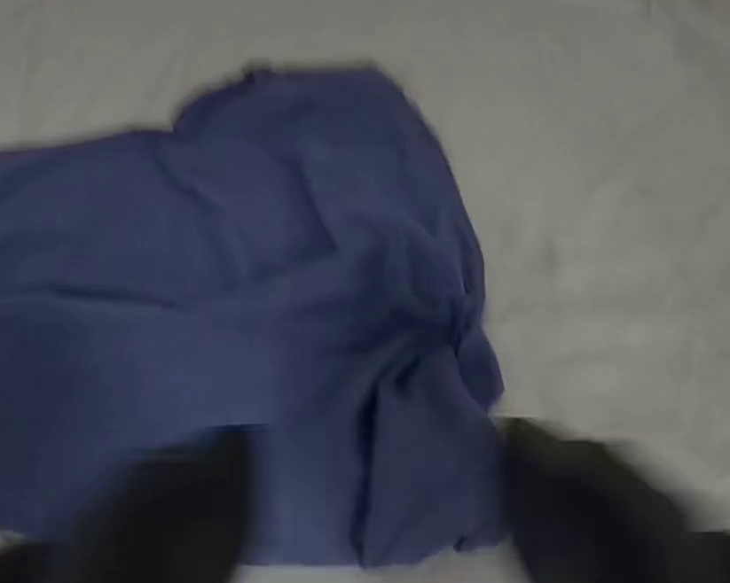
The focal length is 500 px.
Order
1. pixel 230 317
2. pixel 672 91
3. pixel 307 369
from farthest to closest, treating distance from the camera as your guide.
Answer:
1. pixel 672 91
2. pixel 230 317
3. pixel 307 369

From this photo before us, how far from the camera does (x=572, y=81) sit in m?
0.450

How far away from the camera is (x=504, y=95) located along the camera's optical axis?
17.28 inches

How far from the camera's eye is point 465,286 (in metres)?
0.305

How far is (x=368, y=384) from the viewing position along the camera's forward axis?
0.273 meters

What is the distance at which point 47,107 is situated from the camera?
453 mm

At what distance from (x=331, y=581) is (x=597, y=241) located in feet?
0.924

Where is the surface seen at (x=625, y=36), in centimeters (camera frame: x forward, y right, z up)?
(50.4, 32.0, 30.1)

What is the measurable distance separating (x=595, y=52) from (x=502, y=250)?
12.61 inches

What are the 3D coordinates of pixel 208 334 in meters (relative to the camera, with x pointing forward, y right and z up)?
(0.304, -0.096, -0.028)

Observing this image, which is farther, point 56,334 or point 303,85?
point 303,85

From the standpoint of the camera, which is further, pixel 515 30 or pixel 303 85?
pixel 515 30

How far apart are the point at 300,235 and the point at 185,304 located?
89 mm

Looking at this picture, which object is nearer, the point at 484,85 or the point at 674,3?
the point at 484,85

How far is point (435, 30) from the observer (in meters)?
0.516

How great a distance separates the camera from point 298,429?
0.874 ft

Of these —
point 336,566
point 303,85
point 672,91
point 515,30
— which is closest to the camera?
point 336,566

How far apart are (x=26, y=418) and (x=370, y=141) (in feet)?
1.044

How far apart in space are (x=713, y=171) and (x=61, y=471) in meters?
0.546

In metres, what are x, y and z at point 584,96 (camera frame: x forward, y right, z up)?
(0.436, 0.217, 0.186)

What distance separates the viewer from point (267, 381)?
285 millimetres

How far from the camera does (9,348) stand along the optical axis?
293 mm

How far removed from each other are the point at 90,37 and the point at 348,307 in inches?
22.04
